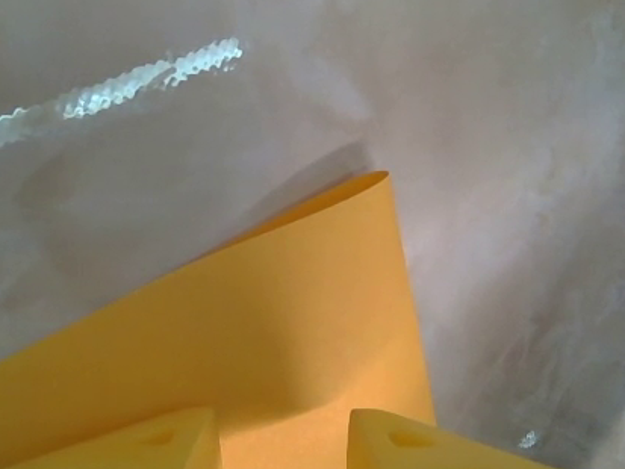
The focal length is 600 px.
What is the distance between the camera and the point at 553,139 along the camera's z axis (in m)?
0.140

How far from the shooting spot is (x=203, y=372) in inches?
3.50

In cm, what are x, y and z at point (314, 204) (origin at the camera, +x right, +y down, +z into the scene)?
(0.0, -0.5, 9.7)

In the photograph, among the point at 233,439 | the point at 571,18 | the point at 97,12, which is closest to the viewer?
the point at 97,12

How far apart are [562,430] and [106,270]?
0.144 m

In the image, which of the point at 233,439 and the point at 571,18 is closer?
the point at 233,439

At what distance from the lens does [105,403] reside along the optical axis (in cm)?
8.0

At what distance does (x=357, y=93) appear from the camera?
99 millimetres

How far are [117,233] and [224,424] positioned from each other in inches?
1.43

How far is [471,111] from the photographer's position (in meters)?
0.119

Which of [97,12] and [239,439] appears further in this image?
[239,439]

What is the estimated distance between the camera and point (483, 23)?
0.116 m

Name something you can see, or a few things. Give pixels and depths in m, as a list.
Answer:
- paper (256,319): 0.093 m

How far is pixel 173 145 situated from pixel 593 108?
0.373 feet

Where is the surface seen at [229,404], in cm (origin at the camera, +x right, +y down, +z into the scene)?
(-1.3, 2.7, 9.3)

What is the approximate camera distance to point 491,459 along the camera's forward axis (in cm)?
7.5

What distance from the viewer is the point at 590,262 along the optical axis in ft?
0.535
